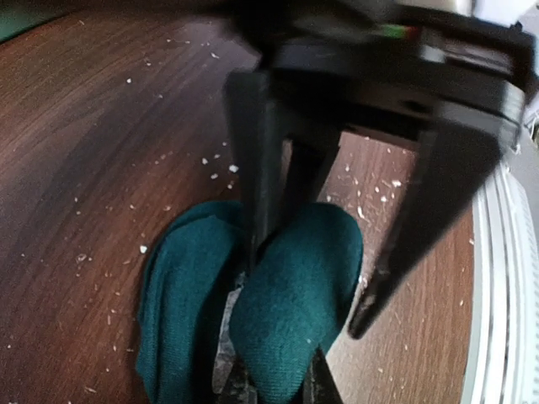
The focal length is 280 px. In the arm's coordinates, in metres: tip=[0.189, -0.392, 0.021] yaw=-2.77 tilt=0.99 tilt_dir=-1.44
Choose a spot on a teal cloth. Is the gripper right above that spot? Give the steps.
Teal cloth: at (295, 302)
Where the gripper would land: (279, 354)
Gap right in the picture: about -0.004 m
Gap up in the picture: about 0.015 m
Picture right, in the arm's axes = (cos(yaw), sin(yaw)) = (cos(-2.77), sin(-2.77)) = (-0.932, -0.363)
Picture up, in the arm's axes = (-sin(yaw), cos(yaw)) = (0.363, -0.932)
Move = gap right * picture right + gap up * picture up = -0.004 * (-0.932, -0.363) + 0.015 * (0.363, -0.932) = (0.009, -0.013) m
New position = tip + move = (0.189, -0.392) + (0.009, -0.013) = (0.198, -0.405) m
Length of the move = sqrt(0.009^2 + (-0.013)^2) = 0.016 m
Lined up (within 0.02 m)? 0.016 < 0.02, so yes
